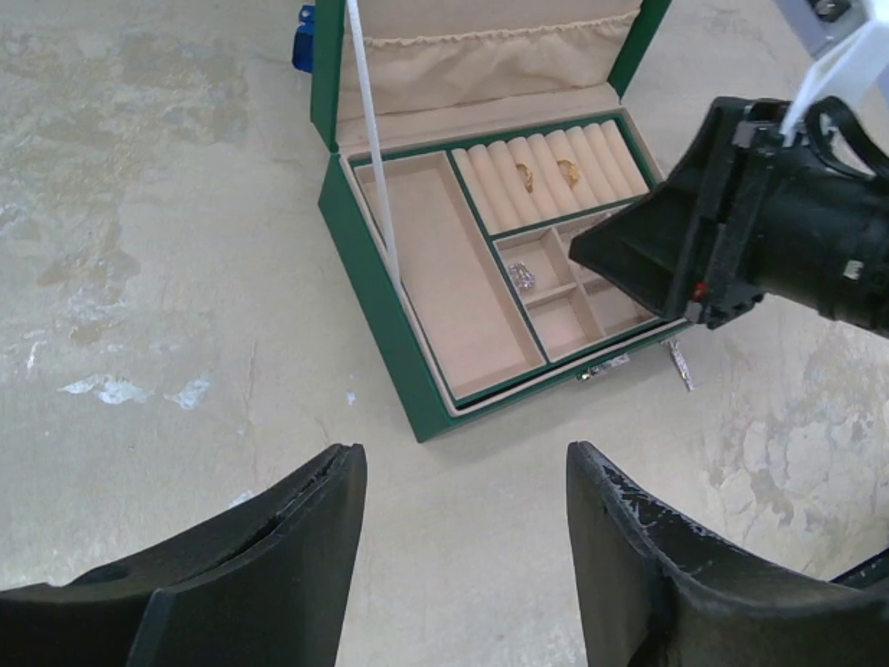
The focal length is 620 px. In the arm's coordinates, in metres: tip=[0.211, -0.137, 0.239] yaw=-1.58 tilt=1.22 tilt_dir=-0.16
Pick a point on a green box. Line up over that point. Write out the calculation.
Green box: at (378, 324)
Going straight down, the gripper lands at: (330, 528)
Offset right in the picture ≈ 0.016 m
Offset up in the picture ≈ 0.119 m
Picture right, in the arm's axes = (cos(yaw), sin(yaw)) = (cos(-1.58), sin(-1.58)) = (-0.009, -1.000)
Picture up, in the arm's axes = (-sin(yaw), cos(yaw)) = (1.000, -0.009)
Move = offset right × picture right + offset up × picture up = 0.016 × (-0.009, -1.000) + 0.119 × (1.000, -0.009) = (0.119, -0.017) m
Target = tip + move = (0.211, -0.137) + (0.119, -0.017) = (0.330, -0.154) m
Length of the move = √(0.119² + (-0.017)²) = 0.120 m
Lined up before the move (within 0.02 m)? 0.120 ≥ 0.02, so no
